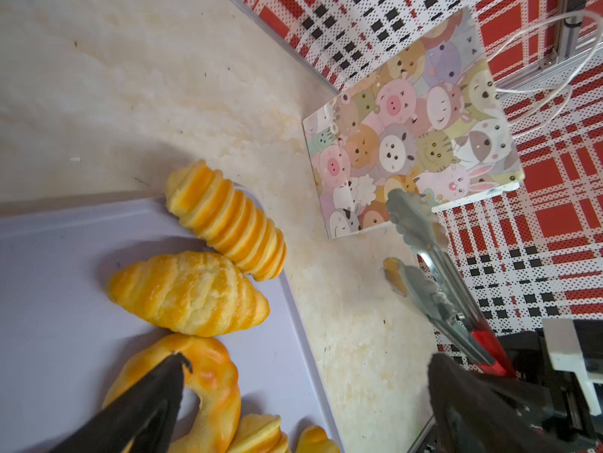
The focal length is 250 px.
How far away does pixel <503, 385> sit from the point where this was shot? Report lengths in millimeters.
258 mm.
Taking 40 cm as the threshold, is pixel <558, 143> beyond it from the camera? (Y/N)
Y.
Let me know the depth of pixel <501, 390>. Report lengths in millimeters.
258 mm.
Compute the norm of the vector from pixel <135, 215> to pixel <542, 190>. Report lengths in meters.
0.869 m.
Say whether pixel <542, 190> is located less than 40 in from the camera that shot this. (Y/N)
Y.
